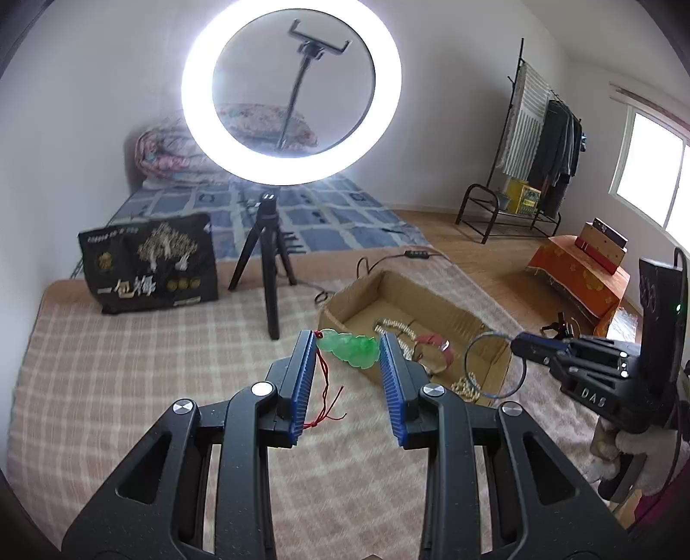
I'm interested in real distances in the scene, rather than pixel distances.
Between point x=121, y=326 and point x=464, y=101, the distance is 226 cm.
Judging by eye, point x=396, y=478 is 22 cm from the camera.
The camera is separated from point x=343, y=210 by 89 cm.
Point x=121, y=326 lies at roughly 30 cm from the camera.
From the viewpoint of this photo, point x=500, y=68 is 145 cm away.
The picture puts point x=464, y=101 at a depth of 157 cm.
